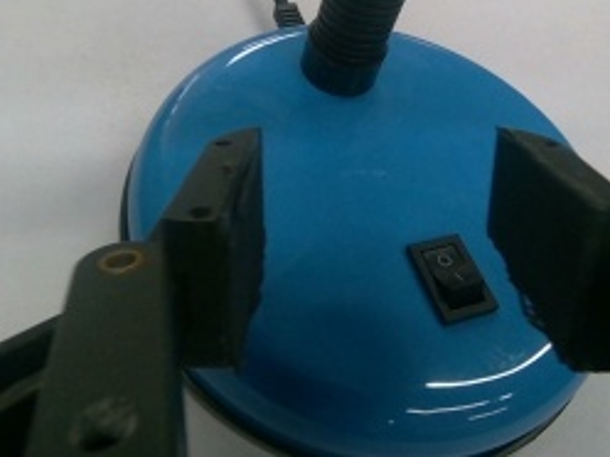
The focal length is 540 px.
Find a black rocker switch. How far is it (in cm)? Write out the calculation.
Location: (448, 273)
Edges: (434, 242), (471, 314)
Span in pixels = √((471 − 434)² + (314 − 242)²) = 81 px
Actual span ≈ 1.9 cm
Distance = focal length × actual span / span in pixels = 540 × 1.9 / 81 = 12.7 cm
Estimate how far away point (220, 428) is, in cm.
12.2
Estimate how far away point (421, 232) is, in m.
0.14
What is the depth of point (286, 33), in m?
0.18
